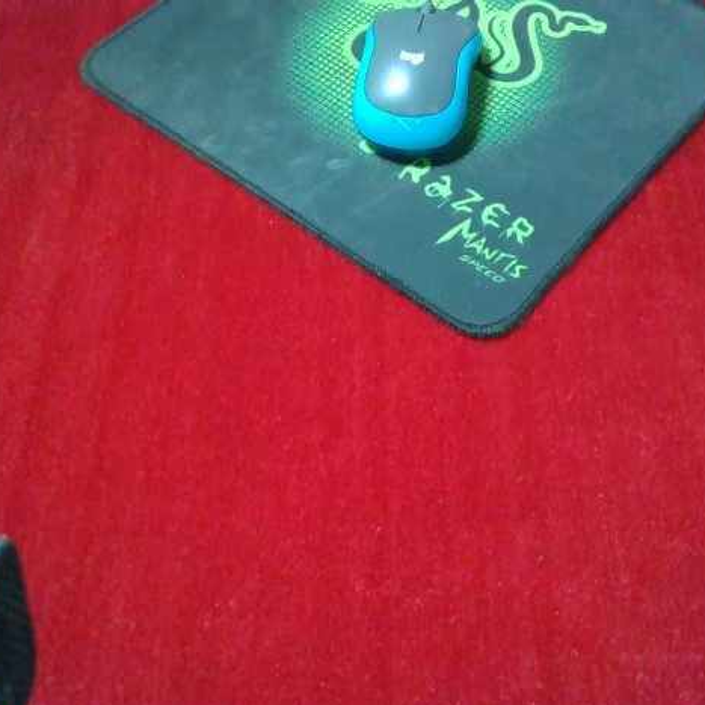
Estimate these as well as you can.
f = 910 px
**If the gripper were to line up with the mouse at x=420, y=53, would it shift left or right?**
My answer: right.

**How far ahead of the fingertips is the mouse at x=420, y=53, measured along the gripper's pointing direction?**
Looks like 34.9 cm.

